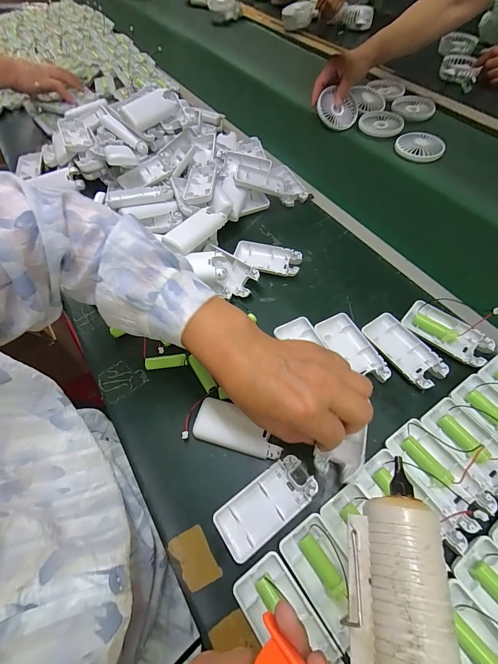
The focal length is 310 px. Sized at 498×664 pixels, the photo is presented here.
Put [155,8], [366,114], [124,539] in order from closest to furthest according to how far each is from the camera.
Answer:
[124,539] → [366,114] → [155,8]

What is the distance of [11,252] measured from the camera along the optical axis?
0.709 ft

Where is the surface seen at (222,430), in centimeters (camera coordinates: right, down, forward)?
(-2.7, 10.2, 32.2)

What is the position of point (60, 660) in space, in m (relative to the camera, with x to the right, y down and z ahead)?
(-0.097, 0.168, 0.159)

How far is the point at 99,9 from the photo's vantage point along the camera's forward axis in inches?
37.12

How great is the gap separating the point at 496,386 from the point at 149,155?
1.886 ft

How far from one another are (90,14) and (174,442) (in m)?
1.32

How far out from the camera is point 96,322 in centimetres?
41.5

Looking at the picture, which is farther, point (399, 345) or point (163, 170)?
point (163, 170)

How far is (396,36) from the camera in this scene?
0.66 meters

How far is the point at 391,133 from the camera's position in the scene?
0.62 metres

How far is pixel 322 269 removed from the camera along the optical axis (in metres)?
0.44

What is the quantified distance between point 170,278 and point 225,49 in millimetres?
968

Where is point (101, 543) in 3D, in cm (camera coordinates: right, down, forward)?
(-10.0, 14.3, 21.0)

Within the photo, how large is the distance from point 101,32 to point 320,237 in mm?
991

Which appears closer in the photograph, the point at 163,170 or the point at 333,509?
the point at 333,509

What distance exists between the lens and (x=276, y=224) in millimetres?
496

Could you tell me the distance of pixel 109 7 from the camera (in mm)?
1140

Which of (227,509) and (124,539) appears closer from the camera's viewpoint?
(124,539)

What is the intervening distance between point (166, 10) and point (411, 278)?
130.9cm

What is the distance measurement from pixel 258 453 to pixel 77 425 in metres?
0.17

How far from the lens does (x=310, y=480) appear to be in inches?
11.34

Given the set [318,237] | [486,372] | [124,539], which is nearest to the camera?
[124,539]
